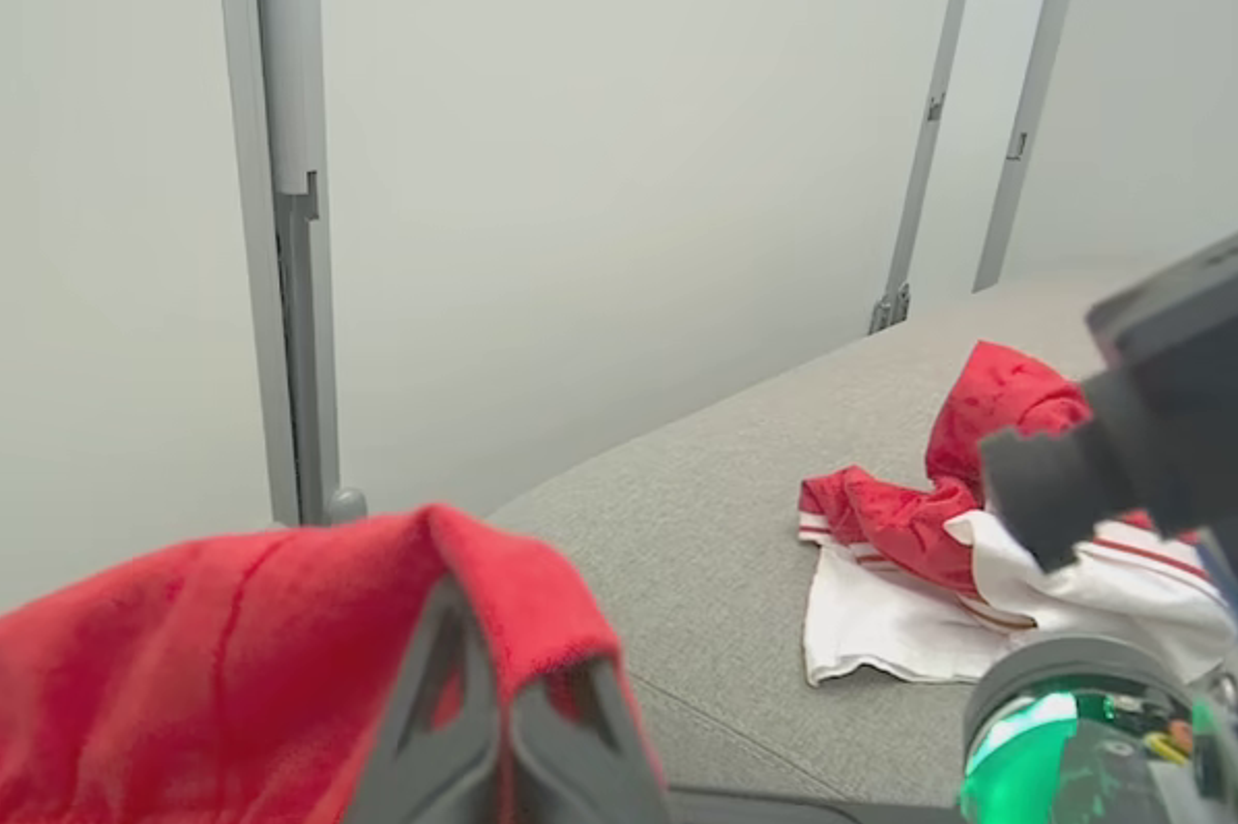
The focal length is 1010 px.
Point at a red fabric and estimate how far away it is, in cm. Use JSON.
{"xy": [885, 518], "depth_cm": 48.4}
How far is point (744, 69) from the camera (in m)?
1.060
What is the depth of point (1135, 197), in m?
1.322
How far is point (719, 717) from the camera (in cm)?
46.9
